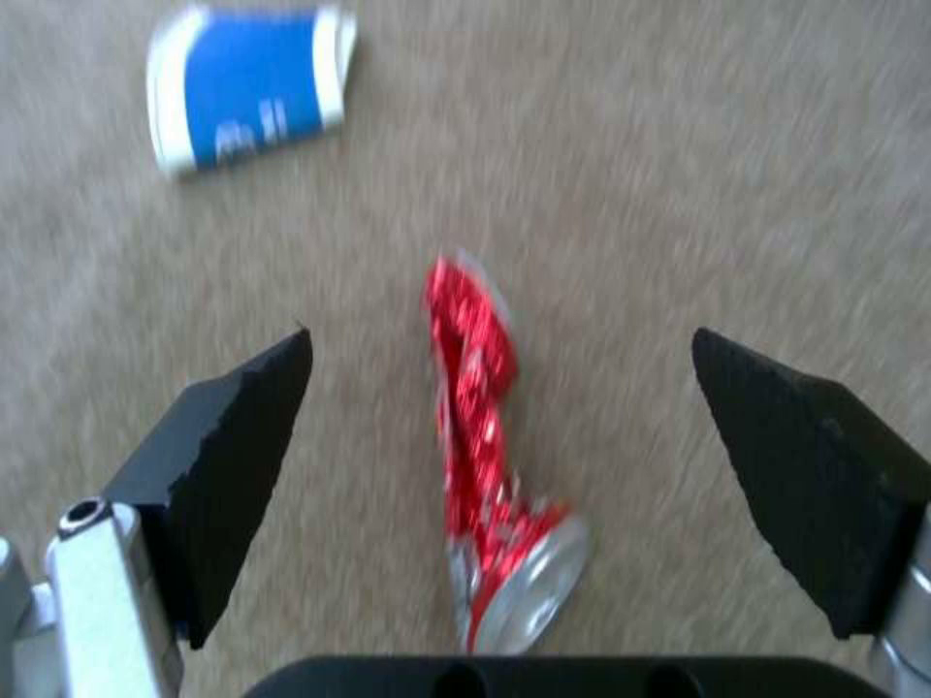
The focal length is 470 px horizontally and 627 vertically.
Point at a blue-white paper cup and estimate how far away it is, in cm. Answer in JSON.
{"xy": [240, 83], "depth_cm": 26.5}
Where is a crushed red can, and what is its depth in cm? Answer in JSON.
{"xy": [515, 549], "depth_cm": 14.3}
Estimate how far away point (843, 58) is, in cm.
24.6
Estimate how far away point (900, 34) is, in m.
0.247
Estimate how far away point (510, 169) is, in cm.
24.3
